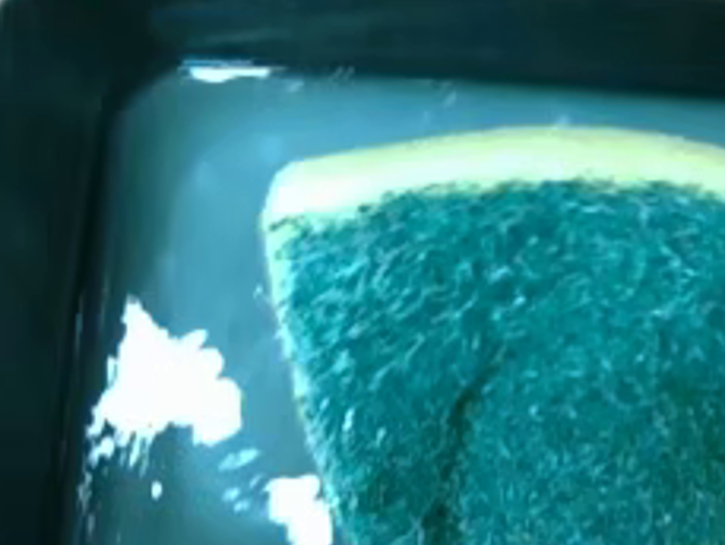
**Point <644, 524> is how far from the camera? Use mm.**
71mm

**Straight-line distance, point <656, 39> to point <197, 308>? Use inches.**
4in

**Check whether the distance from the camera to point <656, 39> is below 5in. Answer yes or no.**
no

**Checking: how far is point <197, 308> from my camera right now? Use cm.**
22cm

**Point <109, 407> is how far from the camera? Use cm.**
22cm

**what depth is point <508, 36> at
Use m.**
0.20m

